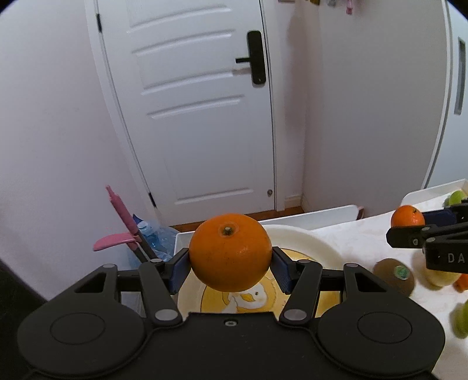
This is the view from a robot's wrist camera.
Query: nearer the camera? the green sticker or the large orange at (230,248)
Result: large orange
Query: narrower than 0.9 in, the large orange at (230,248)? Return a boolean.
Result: False
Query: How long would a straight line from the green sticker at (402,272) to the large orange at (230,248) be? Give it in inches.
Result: 8.7
